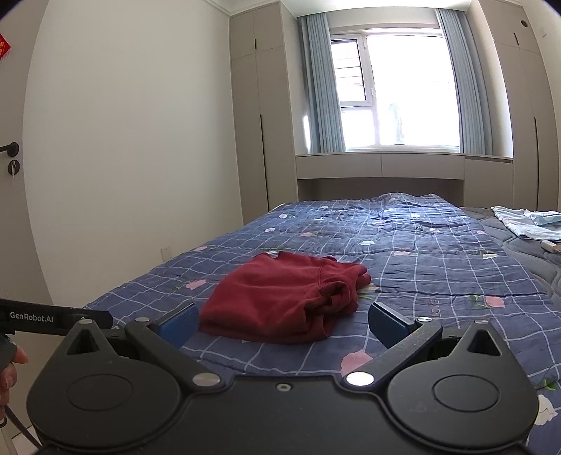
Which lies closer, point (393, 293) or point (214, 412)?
point (214, 412)

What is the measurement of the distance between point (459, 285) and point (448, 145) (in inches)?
85.61

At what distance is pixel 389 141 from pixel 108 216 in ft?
7.69

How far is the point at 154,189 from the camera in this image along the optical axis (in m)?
1.43

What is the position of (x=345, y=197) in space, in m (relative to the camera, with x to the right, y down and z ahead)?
(0.519, -0.374, 2.167)

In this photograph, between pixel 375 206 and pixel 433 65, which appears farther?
pixel 433 65

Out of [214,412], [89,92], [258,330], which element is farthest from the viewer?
[89,92]

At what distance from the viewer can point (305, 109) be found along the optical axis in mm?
2249

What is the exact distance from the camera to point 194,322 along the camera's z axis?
124mm

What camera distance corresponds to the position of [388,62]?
2014 mm

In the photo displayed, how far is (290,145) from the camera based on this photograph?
6.638ft

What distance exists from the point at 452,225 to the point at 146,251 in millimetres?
1535

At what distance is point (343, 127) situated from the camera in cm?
228.2

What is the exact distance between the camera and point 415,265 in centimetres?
51.4

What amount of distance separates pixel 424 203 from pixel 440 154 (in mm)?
757

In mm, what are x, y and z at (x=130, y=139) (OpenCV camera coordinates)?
(-874, -581, 1222)

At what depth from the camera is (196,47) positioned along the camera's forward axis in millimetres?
1558

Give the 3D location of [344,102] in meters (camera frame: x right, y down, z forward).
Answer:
(0.590, -1.377, 2.298)

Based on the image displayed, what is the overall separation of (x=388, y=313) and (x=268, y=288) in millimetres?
313

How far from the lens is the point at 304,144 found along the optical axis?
2.24 metres

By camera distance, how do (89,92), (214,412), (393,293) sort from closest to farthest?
1. (214,412)
2. (393,293)
3. (89,92)

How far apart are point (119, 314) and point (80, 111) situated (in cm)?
116.5

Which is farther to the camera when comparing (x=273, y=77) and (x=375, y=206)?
(x=273, y=77)
